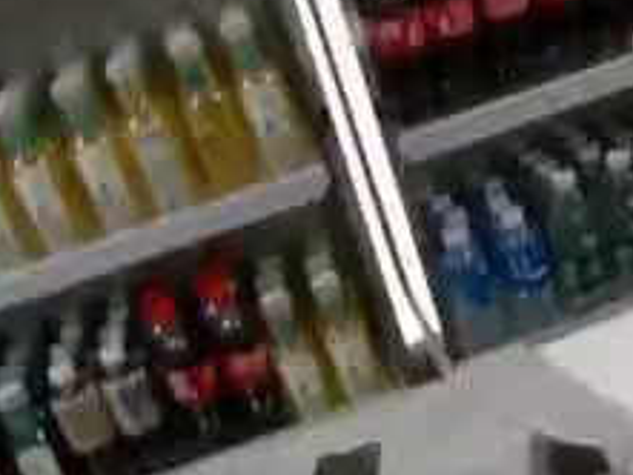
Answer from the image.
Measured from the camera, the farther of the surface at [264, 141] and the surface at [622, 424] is the surface at [264, 141].
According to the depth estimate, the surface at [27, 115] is 1.20 m from the camera.
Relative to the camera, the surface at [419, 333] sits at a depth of 1.19 m.
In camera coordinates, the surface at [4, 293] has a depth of 1.21 m.
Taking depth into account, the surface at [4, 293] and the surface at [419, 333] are 0.51 m apart.
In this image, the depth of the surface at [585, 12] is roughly 1.21 m.
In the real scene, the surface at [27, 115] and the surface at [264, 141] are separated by 0.28 m, point to point.
